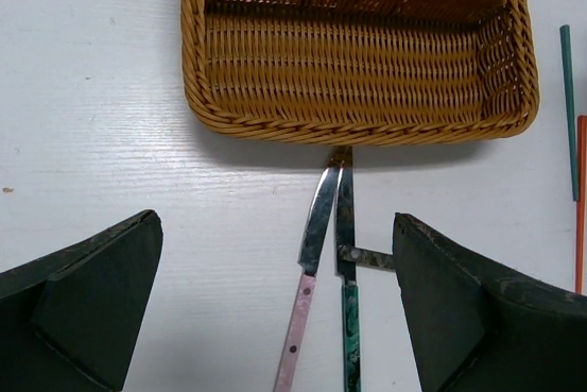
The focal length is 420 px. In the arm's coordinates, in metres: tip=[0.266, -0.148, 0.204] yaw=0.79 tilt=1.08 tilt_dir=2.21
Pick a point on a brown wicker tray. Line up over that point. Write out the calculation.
Brown wicker tray: pixel (304, 52)
Where the gripper would land: (219, 235)
Gap right in the image ~ 0.067 m
Gap up in the image ~ 0.159 m
Image right, in the arm's axes = (cos(yaw), sin(yaw)) = (cos(0.79), sin(0.79)) = (0.704, 0.710)
Image up, in the arm's axes = (-sin(yaw), cos(yaw)) = (-0.710, 0.704)
Move = gap right * image right + gap up * image up = 0.067 * (0.704, 0.710) + 0.159 * (-0.710, 0.704) = (-0.066, 0.160) m
Target = tip + move = (0.266, -0.148) + (-0.066, 0.160) = (0.200, 0.012) m
Distance to move = sqrt((-0.066)**2 + 0.160**2) = 0.173 m
Lined up before moving (within 0.02 m)? 0.173 >= 0.02, so no
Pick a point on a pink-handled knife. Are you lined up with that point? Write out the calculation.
Pink-handled knife: pixel (323, 202)
Where the gripper would land: (219, 235)
Gap right in the image ~ 0.086 m
Gap up in the image ~ 0.029 m
Image right, in the arm's axes = (cos(yaw), sin(yaw)) = (cos(0.79), sin(0.79)) = (0.704, 0.710)
Image up, in the arm's axes = (-sin(yaw), cos(yaw)) = (-0.710, 0.704)
Move = gap right * image right + gap up * image up = 0.086 * (0.704, 0.710) + 0.029 * (-0.710, 0.704) = (0.040, 0.081) m
Target = tip + move = (0.266, -0.148) + (0.040, 0.081) = (0.306, -0.067) m
Distance to move = sqrt(0.040**2 + 0.081**2) = 0.090 m
Lined up (within 0.02 m)? 0.090 >= 0.02, so no
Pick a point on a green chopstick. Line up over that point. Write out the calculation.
Green chopstick: pixel (566, 43)
Where the gripper would land: (219, 235)
Gap right in the image ~ 0.356 m
Gap up in the image ~ 0.206 m
Image right, in the arm's axes = (cos(yaw), sin(yaw)) = (cos(0.79), sin(0.79)) = (0.704, 0.710)
Image up, in the arm's axes = (-sin(yaw), cos(yaw)) = (-0.710, 0.704)
Move = gap right * image right + gap up * image up = 0.356 * (0.704, 0.710) + 0.206 * (-0.710, 0.704) = (0.104, 0.398) m
Target = tip + move = (0.266, -0.148) + (0.104, 0.398) = (0.370, 0.250) m
Distance to move = sqrt(0.104**2 + 0.398**2) = 0.411 m
Lined up before moving (within 0.02 m)? 0.411 >= 0.02, so no
